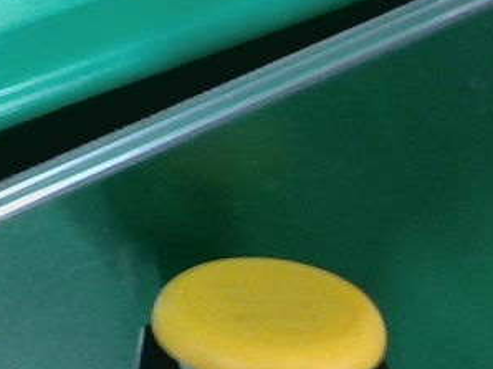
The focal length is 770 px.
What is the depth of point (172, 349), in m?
0.134
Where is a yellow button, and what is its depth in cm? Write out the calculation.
Pixel: (272, 333)
Edge pixels: (154, 333), (384, 333)
Size in pixels = 384 − 154 = 230 px
Physical size ≈ 4.0 cm
Depth = focal length × physical size / size in pixels = 770 × 4.0 / 230 = 13.4 cm
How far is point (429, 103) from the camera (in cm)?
15.5
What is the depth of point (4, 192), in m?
0.162
